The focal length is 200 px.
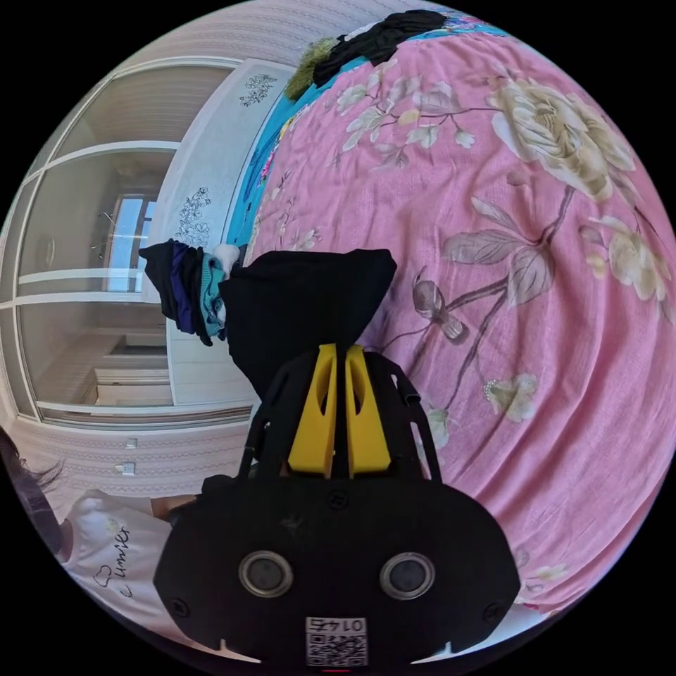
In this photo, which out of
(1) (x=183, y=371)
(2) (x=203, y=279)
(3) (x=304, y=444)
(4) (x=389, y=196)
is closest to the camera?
(3) (x=304, y=444)

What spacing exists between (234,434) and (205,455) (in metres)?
0.308

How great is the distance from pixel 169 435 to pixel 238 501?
6.185ft

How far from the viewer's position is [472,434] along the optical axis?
0.392 ft

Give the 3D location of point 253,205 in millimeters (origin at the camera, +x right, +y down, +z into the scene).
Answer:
(-356, -595, 694)

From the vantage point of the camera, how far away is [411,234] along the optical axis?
159mm

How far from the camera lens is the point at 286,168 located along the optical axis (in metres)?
0.396

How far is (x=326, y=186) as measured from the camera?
26.0cm

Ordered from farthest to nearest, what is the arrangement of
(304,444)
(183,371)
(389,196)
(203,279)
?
(183,371) > (203,279) > (389,196) > (304,444)

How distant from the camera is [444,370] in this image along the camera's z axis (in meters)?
0.141

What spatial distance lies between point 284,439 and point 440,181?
0.232 m

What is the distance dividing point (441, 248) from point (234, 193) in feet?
4.318

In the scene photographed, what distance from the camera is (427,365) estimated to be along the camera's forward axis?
15.2 cm

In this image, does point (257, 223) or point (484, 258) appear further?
point (257, 223)

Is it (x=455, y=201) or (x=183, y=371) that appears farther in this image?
(x=183, y=371)

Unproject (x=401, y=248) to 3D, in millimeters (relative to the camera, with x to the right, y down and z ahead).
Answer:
(61, -90, 168)

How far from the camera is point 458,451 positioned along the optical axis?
125 mm

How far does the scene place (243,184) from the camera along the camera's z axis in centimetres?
88.1

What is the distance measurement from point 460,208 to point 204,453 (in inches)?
70.07

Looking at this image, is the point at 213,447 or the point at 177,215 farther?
the point at 213,447

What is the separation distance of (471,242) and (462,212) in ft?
0.102

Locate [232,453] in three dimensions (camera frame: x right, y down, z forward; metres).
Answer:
(-0.780, 0.824, 1.250)

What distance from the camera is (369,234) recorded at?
19.9 centimetres
